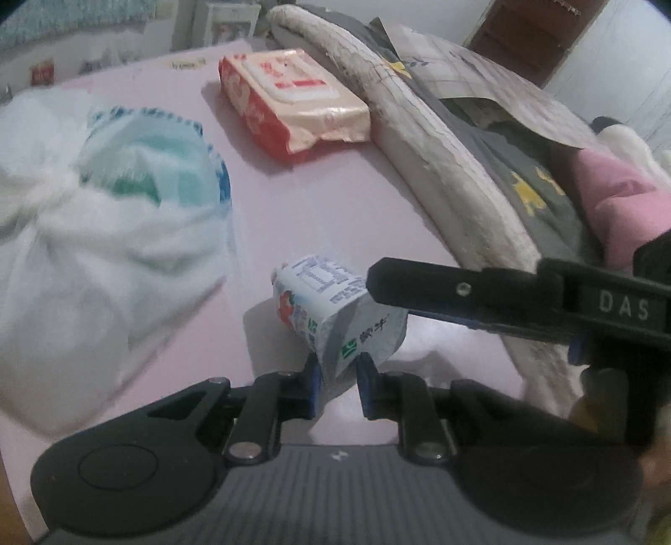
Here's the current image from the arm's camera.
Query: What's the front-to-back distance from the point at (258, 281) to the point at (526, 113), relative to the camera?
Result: 237 millimetres
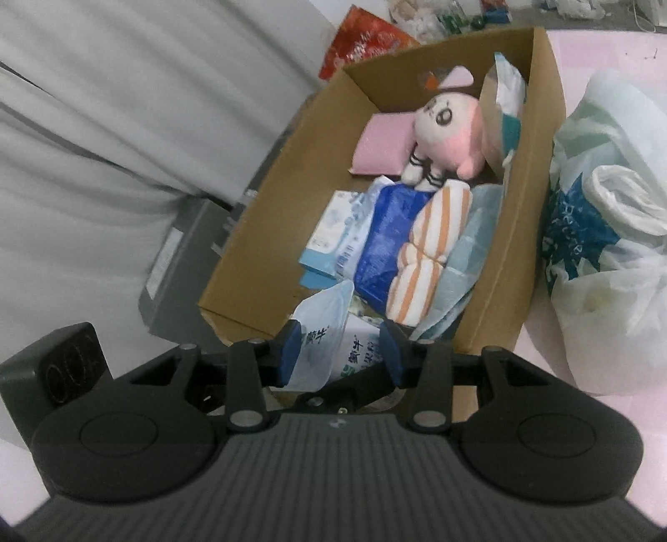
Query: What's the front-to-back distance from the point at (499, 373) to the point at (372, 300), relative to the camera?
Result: 232 millimetres
